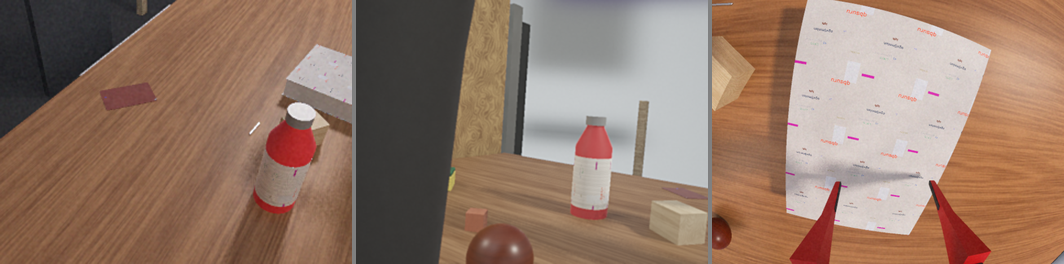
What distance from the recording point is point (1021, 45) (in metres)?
0.167

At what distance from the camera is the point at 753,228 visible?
249 mm

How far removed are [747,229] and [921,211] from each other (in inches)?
11.11

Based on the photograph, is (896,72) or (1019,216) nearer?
(896,72)

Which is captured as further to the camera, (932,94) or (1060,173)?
(1060,173)

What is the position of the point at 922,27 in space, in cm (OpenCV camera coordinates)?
(2.5, -7.2, 12.8)

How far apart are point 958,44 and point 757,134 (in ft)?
0.685

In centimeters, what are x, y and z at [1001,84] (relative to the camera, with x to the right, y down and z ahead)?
(11.8, -4.8, 18.4)

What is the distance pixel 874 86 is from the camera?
143 millimetres

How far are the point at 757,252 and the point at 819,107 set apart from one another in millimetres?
339

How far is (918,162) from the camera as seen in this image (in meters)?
0.173

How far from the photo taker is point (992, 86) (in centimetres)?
18.4

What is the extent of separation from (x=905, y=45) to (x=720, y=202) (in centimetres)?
33.5

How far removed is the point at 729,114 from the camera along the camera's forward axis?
174mm

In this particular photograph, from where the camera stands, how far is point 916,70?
0.461 ft

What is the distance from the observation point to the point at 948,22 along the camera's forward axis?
0.157 meters

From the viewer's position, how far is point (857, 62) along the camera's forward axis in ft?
0.443

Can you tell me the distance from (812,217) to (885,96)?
14.9 centimetres

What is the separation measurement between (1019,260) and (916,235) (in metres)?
0.360

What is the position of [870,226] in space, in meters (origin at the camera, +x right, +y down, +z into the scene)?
(-0.018, 0.103, 0.204)
